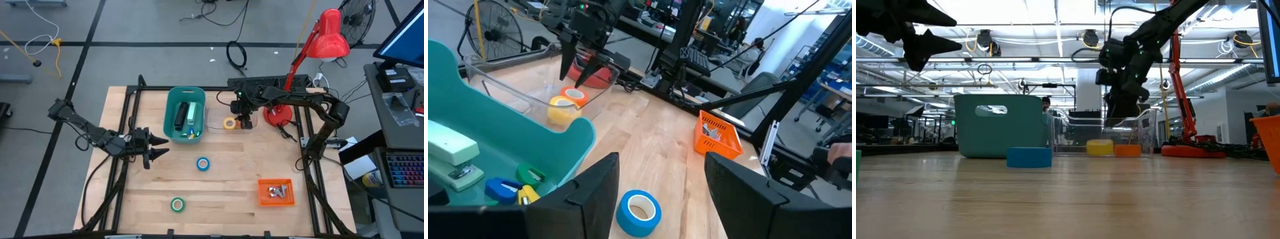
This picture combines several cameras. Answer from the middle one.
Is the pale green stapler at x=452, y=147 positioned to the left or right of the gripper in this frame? left
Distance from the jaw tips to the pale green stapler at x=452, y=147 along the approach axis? 10.7 cm
